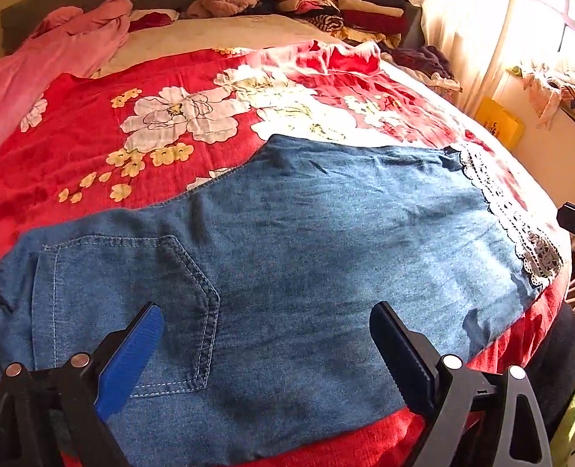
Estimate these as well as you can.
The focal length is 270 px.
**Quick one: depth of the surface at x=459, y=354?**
roughly 14.7 centimetres

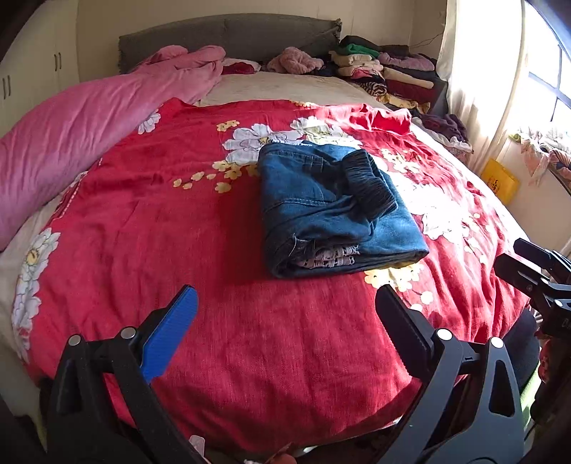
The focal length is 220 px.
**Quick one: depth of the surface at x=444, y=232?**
roughly 25.9 centimetres

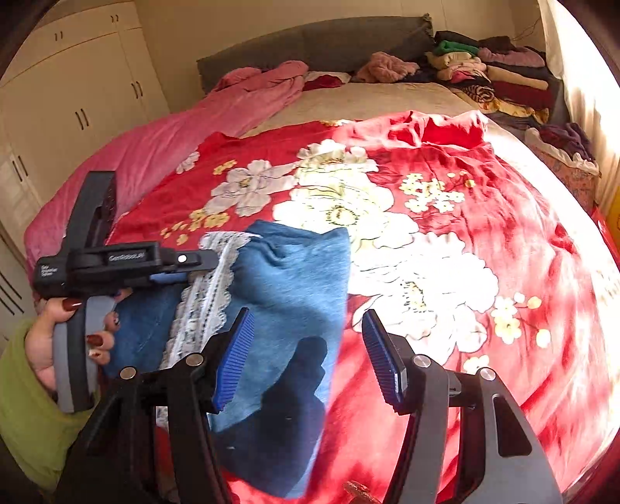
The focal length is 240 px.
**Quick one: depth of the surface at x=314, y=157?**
roughly 39.9 centimetres

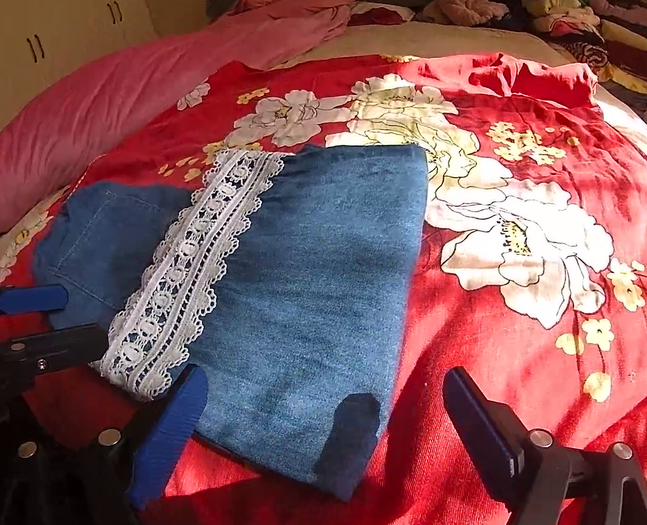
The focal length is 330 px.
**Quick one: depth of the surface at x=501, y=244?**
roughly 18.7 centimetres

